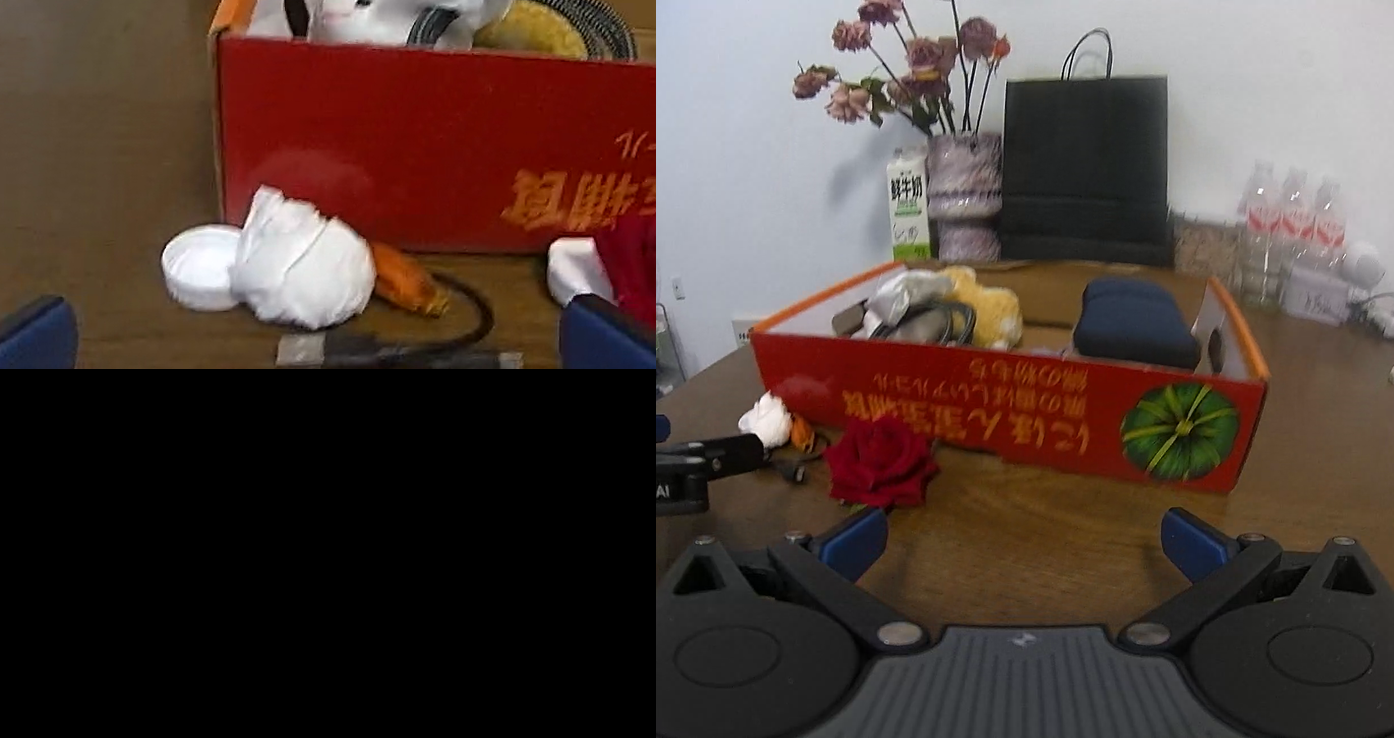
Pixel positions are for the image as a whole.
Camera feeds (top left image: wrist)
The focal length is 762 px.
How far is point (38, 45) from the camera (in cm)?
39.3
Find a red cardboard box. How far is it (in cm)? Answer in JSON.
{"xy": [619, 144], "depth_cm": 21.4}
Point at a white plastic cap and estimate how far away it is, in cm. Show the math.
Position in the image: (198, 268)
Edge pixels: (160, 266), (231, 268)
Apparent size = sqrt((231 - 160)**2 + (268 - 266)**2) = 71 px
Real size ~ 2.1 cm
Distance from the camera = focal length * real size / apparent size = 762 * 2.1 / 71 = 22.5 cm
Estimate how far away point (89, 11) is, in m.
0.444
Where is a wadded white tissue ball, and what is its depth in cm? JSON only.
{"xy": [307, 260], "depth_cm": 20.3}
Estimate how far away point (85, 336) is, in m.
0.202
